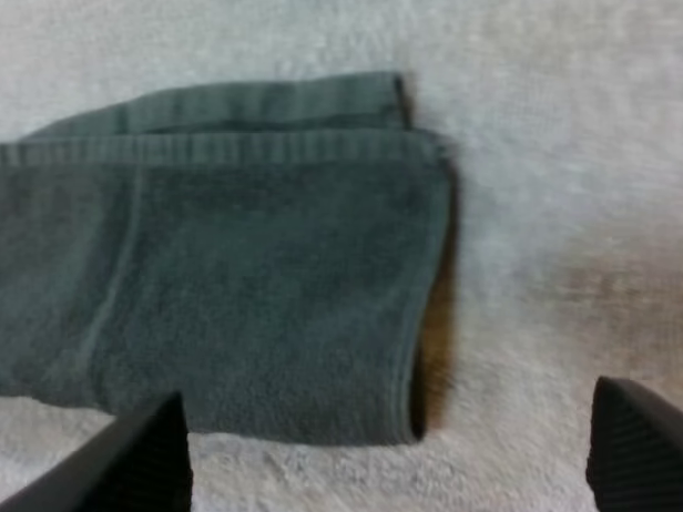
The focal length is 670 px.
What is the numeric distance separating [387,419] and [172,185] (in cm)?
14.7

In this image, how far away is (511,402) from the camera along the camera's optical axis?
24.4 cm

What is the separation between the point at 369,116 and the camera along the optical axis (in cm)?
26.9

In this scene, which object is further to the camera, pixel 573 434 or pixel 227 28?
pixel 227 28

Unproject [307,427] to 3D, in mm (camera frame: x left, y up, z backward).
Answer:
(13, -67, -265)

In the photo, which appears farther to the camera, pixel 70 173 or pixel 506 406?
pixel 70 173

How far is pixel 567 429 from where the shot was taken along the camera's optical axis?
0.235 meters

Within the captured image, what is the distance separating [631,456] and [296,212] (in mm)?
202

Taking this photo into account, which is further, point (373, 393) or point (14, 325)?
point (14, 325)

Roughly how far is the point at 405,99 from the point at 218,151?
0.282 feet

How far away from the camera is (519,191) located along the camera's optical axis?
247mm

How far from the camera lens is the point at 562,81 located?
0.795 ft

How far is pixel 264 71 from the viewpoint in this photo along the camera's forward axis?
30.4 cm

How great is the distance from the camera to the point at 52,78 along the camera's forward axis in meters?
0.370

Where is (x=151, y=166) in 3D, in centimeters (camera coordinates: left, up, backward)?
(8.9, 4.2, -31.9)

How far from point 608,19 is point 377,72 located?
0.284 ft

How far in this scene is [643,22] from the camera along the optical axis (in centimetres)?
23.1

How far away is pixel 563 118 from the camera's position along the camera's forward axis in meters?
0.241

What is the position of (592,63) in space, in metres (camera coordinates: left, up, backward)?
(-0.088, 0.067, -0.238)

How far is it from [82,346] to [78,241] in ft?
0.176

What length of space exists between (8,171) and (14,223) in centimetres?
3.0
